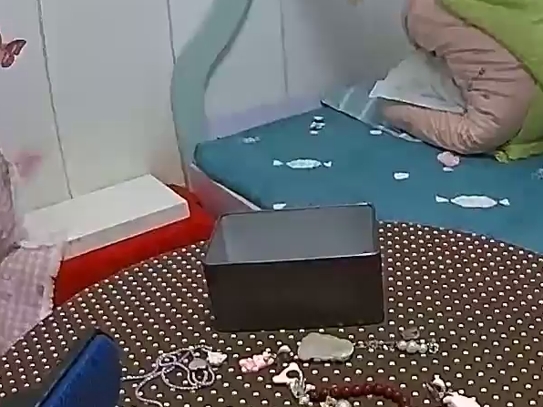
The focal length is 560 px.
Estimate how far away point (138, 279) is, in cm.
54.3
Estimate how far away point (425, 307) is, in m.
0.477
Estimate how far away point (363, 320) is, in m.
0.459
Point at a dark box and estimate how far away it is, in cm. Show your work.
Pixel: (310, 266)
Opposite edges: (205, 275), (381, 263)
Apparent size = sqrt((381 - 205)**2 + (275 - 263)**2) = 176 px
Physical size ~ 14.1 cm
Depth = focal length * physical size / apparent size = 560 * 14.1 / 176 = 44.9 cm
